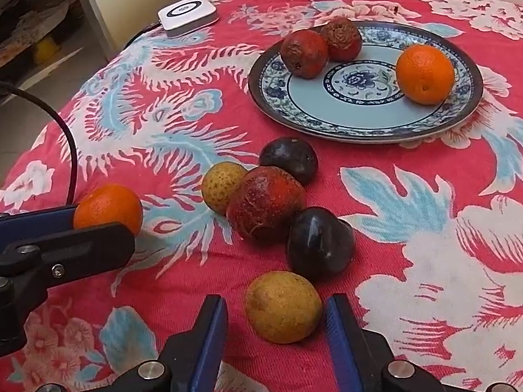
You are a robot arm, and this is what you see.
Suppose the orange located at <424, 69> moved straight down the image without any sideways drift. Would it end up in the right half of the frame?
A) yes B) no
A
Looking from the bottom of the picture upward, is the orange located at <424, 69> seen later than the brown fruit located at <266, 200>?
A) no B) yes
B
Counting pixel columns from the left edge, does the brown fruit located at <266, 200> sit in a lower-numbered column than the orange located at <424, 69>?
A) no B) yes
B
